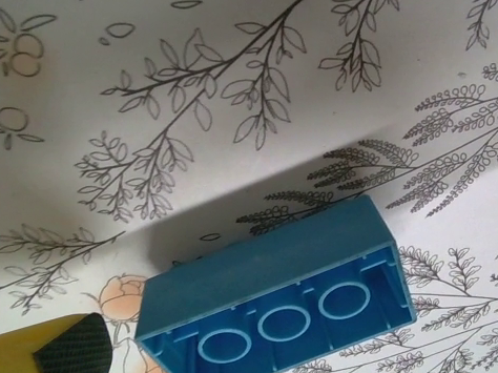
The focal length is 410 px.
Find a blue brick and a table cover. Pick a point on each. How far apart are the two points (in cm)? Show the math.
Blue brick: at (273, 290), depth ≈ 9.1 cm
Table cover: at (273, 34), depth ≈ 8.6 cm
Offset across the image ≈ 5.5 cm
Depth offset = 9.1 - 8.6 = 0.5 cm
Straight-line distance = √(offset across the image² + depth offset²) = √(5.5² + 0.5²) = 5.5 cm
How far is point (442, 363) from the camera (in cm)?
16.4
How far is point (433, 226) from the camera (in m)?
0.123
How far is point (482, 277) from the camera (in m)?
0.140
